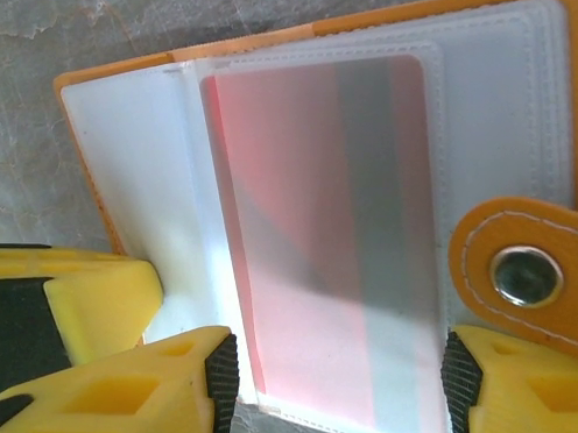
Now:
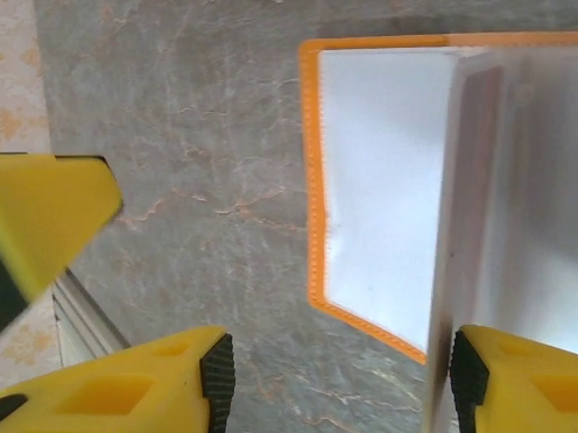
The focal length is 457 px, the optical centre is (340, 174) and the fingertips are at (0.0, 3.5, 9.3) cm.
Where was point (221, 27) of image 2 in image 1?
out of view
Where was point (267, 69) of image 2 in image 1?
[38, 111]
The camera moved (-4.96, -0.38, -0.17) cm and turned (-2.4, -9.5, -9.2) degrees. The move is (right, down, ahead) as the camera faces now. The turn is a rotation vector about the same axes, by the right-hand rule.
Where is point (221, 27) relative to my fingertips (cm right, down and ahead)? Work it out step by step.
In image 1: out of view, so can't triangulate
Depth ≈ 20.8 cm
Right of the camera = (x − centre x) × depth ÷ focal length = (221 − 340) × 20.8 ÷ 457 = -5.4 cm
Down from the camera = (y − centre y) × depth ÷ focal length = (27 − 174) × 20.8 ÷ 457 = -6.7 cm
From the fingertips = (right, down, depth) − fingertips = (-5.4, -6.7, 20.8) − (0.0, 3.5, 9.3) = (-5.4, -10.2, 11.5) cm
Between the fingers? no
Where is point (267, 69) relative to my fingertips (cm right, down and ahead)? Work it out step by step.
In image 1: (38, 111)
Lens distortion: small
Without the rotation = (38, 111) rotated by (2.4, 9.5, 9.2) degrees = (149, 60)
Disparity in x = 149 − 267 = -118 px
Pixels from centre = 149 − 340 = -191 px
Depth = (focal length × move right − pixels from centre × move ahead) ÷ disparity = (457 × (-4.96) − (-191) × (-0.17)) ÷ (-118) = (-2266.72 − 32.47) ÷ (-118) = -2299.19 ÷ (-118) = 19.5 cm
Right of the camera = (x − centre x) × depth ÷ focal length = (267 − 340) × 19.5 ÷ 457 = -3.1 cm
Down from the camera = (y − centre y) × depth ÷ focal length = (69 − 174) × 19.5 ÷ 457 = -4.5 cm
From the fingertips = (right, down, depth) − fingertips = (-3.1, -4.5, 19.5) − (0.0, 3.5, 9.3) = (-3.1, -8.0, 10.2) cm
Between the fingers? no
